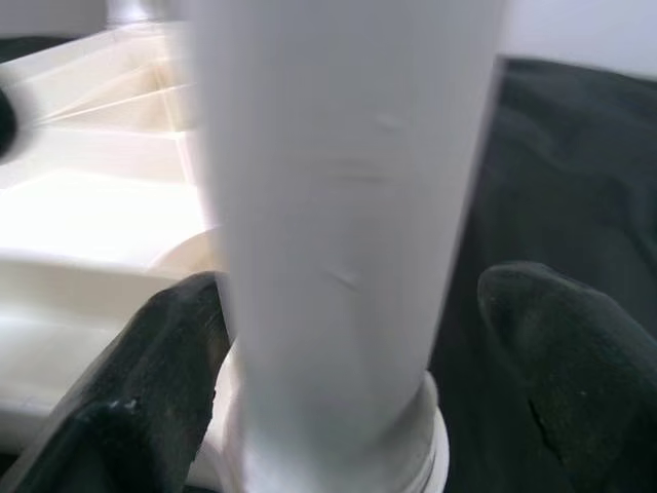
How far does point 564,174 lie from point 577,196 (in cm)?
2.9

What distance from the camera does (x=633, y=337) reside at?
0.063 m

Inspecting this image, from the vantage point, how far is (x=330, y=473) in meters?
0.082

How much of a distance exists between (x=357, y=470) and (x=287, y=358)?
0.090 ft

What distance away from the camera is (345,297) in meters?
0.061

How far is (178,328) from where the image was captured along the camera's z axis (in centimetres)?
6.9

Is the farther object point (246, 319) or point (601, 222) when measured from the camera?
point (601, 222)

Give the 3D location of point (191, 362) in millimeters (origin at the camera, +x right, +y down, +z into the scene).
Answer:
(-23, 20, 70)

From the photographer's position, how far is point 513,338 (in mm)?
87

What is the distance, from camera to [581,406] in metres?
0.066

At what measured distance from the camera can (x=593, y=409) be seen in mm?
64

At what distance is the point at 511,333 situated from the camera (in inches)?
3.44

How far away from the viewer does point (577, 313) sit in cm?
7.0

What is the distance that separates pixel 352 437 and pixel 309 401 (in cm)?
1.0

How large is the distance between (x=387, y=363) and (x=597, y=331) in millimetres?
34

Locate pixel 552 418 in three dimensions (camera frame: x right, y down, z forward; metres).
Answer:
(0.039, 0.031, 0.072)

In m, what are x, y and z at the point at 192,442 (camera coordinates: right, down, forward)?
(-0.022, 0.032, 0.066)

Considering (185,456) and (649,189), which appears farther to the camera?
(649,189)

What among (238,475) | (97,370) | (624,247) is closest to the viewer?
(97,370)

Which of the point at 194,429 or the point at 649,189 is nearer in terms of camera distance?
the point at 194,429

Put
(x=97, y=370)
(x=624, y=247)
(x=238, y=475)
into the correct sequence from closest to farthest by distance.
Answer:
(x=97, y=370), (x=238, y=475), (x=624, y=247)

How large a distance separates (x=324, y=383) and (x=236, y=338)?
22mm
